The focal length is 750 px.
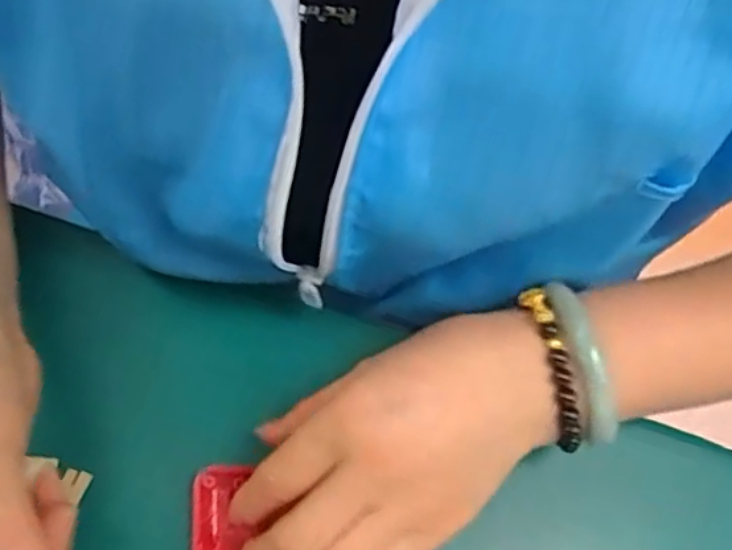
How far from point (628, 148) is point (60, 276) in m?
0.257

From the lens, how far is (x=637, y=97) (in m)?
0.233

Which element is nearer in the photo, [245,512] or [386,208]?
[386,208]

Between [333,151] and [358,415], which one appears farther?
[358,415]

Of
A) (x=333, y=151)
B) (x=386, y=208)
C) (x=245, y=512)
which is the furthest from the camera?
(x=245, y=512)

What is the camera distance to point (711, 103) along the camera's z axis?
0.234 metres

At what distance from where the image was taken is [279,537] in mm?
276

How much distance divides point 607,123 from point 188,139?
0.435 feet

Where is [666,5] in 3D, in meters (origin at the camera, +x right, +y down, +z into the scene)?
(0.077, -0.071, 0.215)

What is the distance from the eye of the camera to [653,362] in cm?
31.4

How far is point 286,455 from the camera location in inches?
11.10

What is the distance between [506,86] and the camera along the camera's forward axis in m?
0.230

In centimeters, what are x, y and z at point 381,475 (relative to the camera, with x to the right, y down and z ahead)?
(0.4, 7.2, 27.1)

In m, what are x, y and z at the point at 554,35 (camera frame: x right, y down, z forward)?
(0.050, -0.066, 0.220)

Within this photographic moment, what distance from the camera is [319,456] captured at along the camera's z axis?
27.5 centimetres

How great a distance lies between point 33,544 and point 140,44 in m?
0.169

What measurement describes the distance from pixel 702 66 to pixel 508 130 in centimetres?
5.3

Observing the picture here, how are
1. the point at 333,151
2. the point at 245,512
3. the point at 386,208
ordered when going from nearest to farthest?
the point at 333,151
the point at 386,208
the point at 245,512

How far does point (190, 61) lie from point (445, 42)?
7.8 cm

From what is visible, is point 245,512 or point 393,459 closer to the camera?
point 393,459

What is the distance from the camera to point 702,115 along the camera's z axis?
0.775 ft

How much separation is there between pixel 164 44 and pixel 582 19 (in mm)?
122

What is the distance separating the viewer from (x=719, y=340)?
30.9cm
